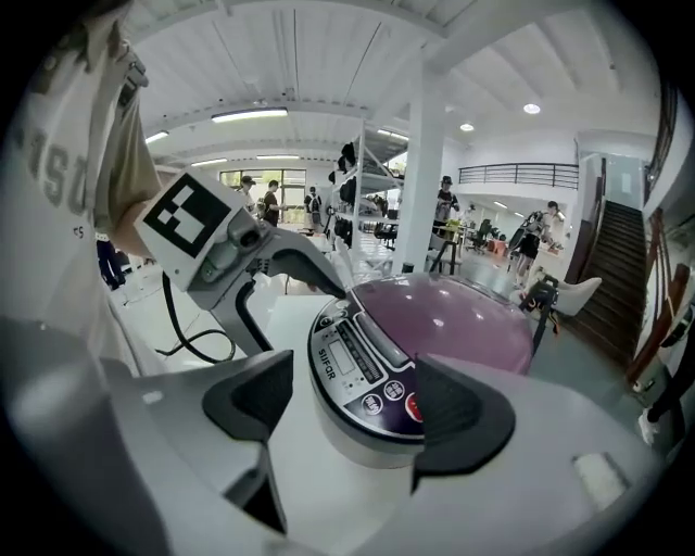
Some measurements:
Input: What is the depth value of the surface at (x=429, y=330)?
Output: 0.157 metres
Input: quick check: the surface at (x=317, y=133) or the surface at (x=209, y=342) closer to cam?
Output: The surface at (x=209, y=342)
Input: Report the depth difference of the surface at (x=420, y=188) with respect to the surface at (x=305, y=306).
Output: 0.668 metres
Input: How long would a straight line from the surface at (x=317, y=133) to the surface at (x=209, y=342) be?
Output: 4.386 metres
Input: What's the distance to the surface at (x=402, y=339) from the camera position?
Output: 0.151 metres
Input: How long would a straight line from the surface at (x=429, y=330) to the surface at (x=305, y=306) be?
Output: 0.486 metres
